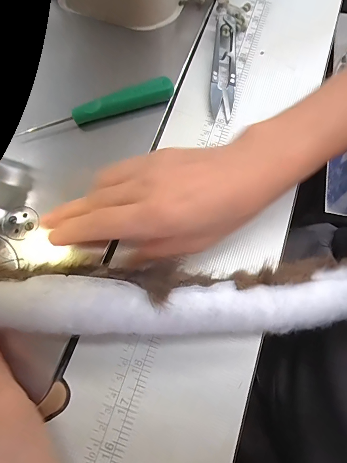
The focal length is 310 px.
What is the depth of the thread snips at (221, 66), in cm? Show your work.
Opposite edges: (225, 12), (214, 119)
Physical span across the line of sight ≈ 9.6 cm
Span in the image = √((225 − 214)² + (119 − 12)²) = 108 px
Depth = focal length × physical span / span in the image = 310 × 9.6 / 108 = 27.6 cm
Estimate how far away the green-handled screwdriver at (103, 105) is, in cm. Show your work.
Opposite edges: (14, 135), (173, 85)
Physical span across the line of sight ≈ 13.9 cm
Span in the image = √((173 − 14)² + (135 − 85)²) = 167 px
Depth = focal length × physical span / span in the image = 310 × 13.9 / 167 = 25.8 cm
